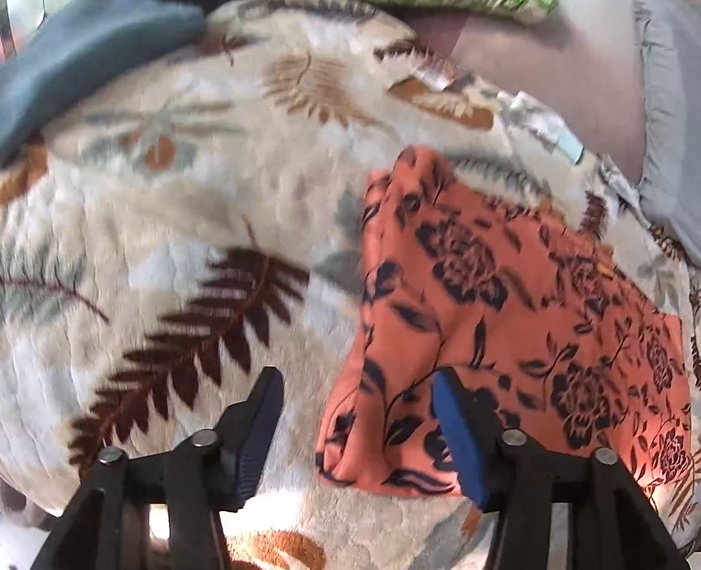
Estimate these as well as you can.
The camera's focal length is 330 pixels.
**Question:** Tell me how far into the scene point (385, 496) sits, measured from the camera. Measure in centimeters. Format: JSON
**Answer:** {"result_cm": 16.8}

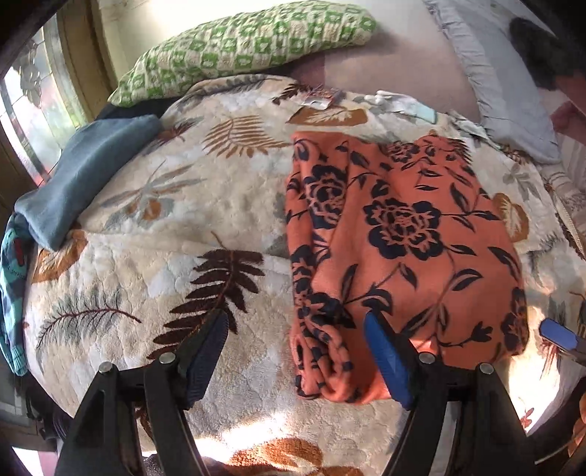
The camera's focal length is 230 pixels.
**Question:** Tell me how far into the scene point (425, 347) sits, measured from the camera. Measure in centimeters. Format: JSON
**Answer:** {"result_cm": 12.5}

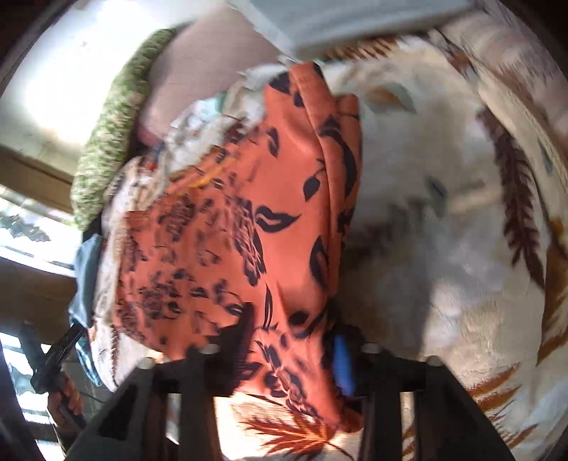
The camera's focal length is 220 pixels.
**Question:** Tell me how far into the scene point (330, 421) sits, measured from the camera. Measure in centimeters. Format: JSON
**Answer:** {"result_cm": 8.8}

